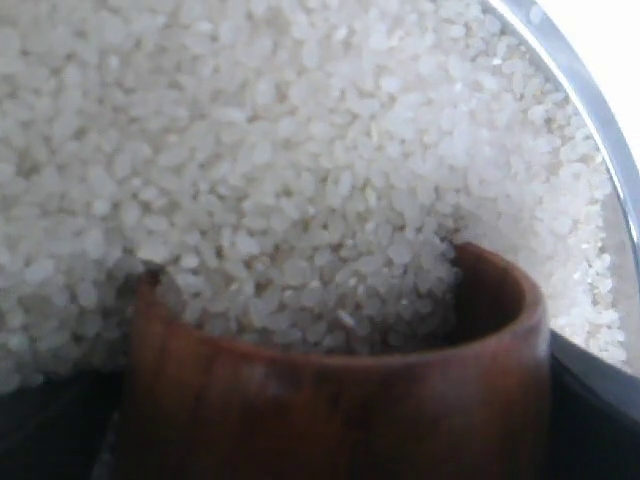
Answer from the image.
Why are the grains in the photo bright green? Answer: They aren't green; they're whitish.
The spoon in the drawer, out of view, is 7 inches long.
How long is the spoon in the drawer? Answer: The spoon in the drawer is 7 inches long.
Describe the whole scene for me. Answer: A close-up view shows a mass of pale, rice-like grains in a container with a shiny, curved rim. A reddish-brown, round-mouthed vessel is pushed into the grains at the bottom of the view, with some of them inside it. Dark shapes, probably parts of the gripper, sit on either side of the vessel.
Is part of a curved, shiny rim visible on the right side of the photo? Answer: Yes, a curved, shiny rim runs along the right side.
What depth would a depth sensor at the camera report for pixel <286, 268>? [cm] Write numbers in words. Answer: Ten centimetres
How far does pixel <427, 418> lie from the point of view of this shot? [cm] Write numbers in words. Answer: Seven centimetres
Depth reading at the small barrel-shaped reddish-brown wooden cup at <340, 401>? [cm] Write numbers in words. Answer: Six centimetres
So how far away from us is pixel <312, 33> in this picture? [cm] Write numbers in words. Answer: Ten centimetres
